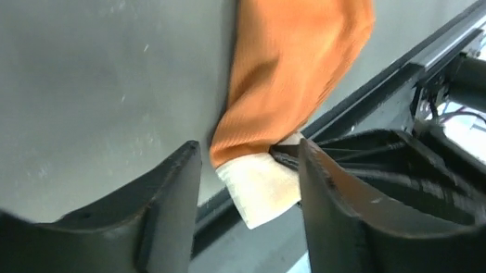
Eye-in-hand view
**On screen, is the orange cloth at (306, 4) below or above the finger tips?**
above

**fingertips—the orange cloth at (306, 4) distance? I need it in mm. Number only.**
77

